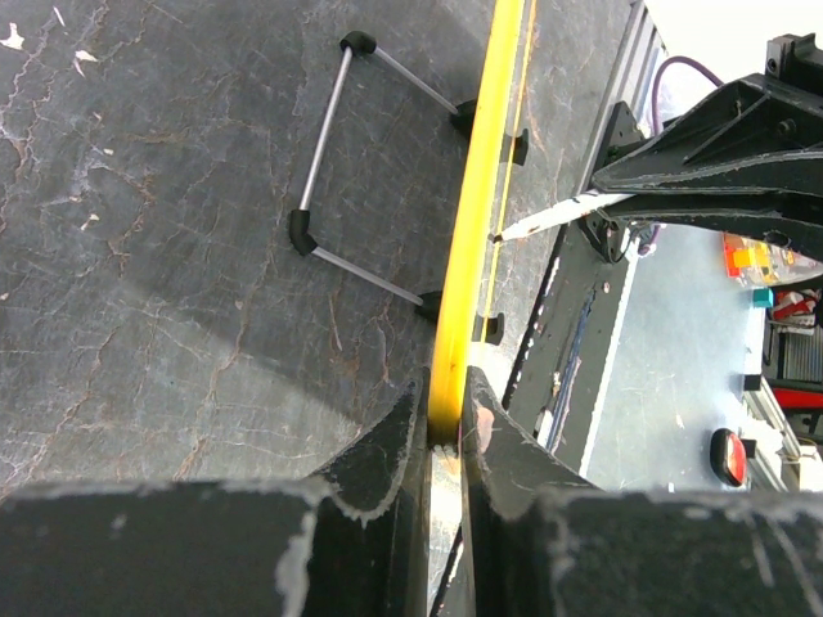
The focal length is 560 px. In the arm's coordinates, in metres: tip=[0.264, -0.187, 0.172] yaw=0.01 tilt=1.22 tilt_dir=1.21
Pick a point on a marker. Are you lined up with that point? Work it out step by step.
Marker: at (566, 211)
Where the gripper would land if lowered straight down: (206, 396)
Gap right in the image ≈ 0.114 m
Gap up in the image ≈ 0.086 m
Image right, in the arm's axes = (cos(yaw), sin(yaw)) = (cos(0.01), sin(0.01)) = (1.000, 0.010)
Image up, in the arm's axes = (-sin(yaw), cos(yaw)) = (-0.010, 1.000)
Move = gap right × image right + gap up × image up = 0.114 × (1.000, 0.010) + 0.086 × (-0.010, 1.000) = (0.113, 0.087) m
Goal = tip + move = (0.264, -0.187) + (0.113, 0.087) = (0.377, -0.100) m
Length of the move = √(0.113² + 0.087²) = 0.143 m
Lined up (within 0.02 m)? 0.143 ≥ 0.02, so no
